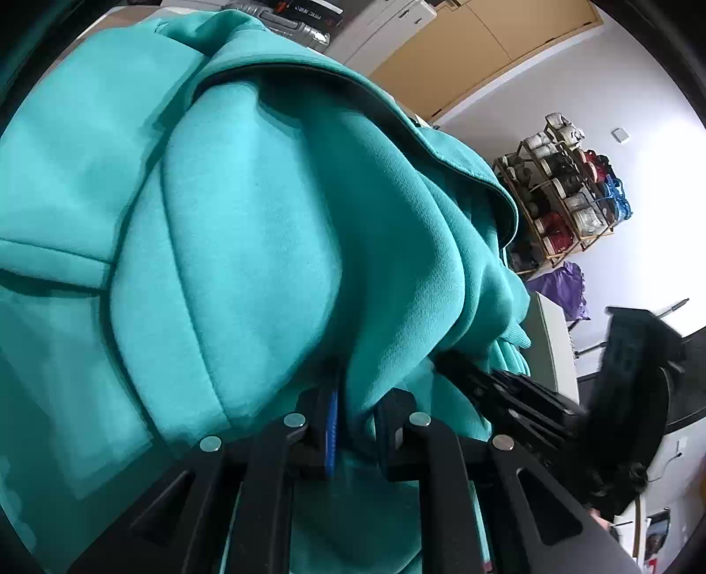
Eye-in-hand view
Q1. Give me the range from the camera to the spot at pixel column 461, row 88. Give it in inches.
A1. 60.5

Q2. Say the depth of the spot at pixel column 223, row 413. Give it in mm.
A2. 95

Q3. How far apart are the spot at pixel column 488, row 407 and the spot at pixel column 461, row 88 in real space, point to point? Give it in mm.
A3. 2382

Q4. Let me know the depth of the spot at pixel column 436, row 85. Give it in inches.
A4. 60.6

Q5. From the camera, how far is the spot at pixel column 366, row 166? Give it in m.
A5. 0.114

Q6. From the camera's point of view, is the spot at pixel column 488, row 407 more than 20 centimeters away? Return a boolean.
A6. False

